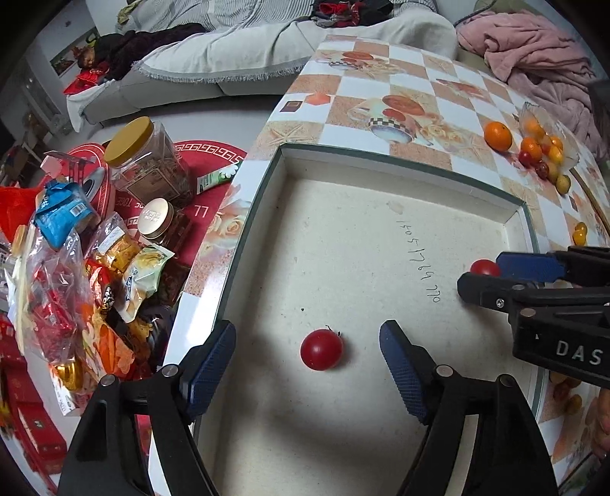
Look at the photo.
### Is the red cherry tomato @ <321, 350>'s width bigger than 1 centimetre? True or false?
true

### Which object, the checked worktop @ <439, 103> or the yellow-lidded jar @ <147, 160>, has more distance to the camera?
the yellow-lidded jar

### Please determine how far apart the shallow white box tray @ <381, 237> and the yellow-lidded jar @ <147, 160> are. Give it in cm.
about 37.0 centimetres

